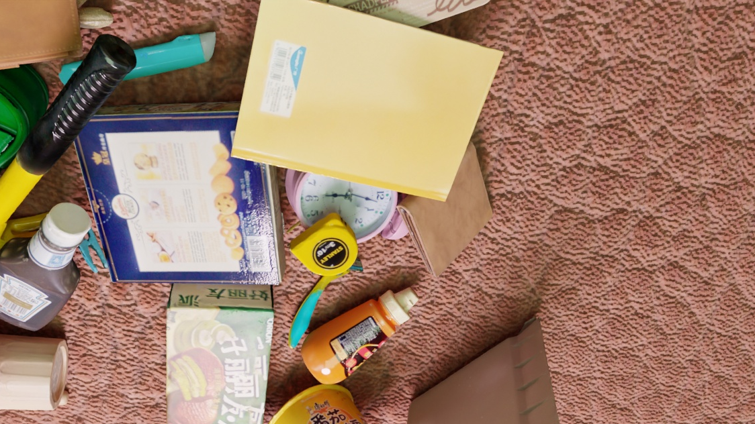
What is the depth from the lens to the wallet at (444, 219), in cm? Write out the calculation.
Opposite edges: (470, 142), (433, 275)
Physical span across the line of sight ~ 14.2 cm
Apparent span = sqrt((470 - 433)**2 + (275 - 142)**2) = 138 px
Focal length ~ 620 px
Depth = focal length * physical span / apparent span = 620 * 14.2 / 138 = 63.8 cm
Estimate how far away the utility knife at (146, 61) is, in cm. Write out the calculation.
Opposite edges: (61, 81), (215, 44)
Physical span across the line of sight ~ 14.6 cm
Apparent span = sqrt((215 - 61)**2 + (81 - 44)**2) = 158 px
Depth = focal length * physical span / apparent span = 620 * 14.6 / 158 = 57.3 cm
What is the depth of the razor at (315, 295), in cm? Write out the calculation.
Opposite edges: (360, 259), (288, 341)
Physical span across the line of sight ~ 12.5 cm
Apparent span = sqrt((360 - 288)**2 + (341 - 259)**2) = 109 px
Depth = focal length * physical span / apparent span = 620 * 12.5 / 109 = 71.1 cm
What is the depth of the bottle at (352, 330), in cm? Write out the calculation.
Opposite edges: (309, 370), (414, 292)
Physical span across the line of sight ~ 15.2 cm
Apparent span = sqrt((414 - 309)**2 + (370 - 292)**2) = 131 px
Depth = focal length * physical span / apparent span = 620 * 15.2 / 131 = 71.9 cm
